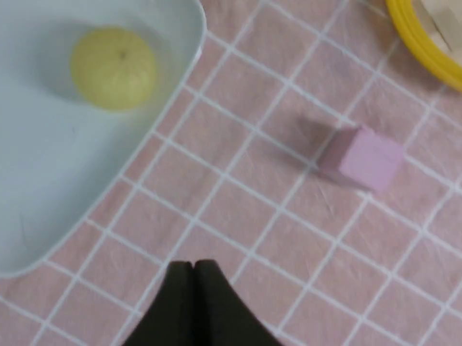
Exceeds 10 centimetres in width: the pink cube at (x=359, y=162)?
no
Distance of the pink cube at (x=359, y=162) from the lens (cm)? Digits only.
28.4
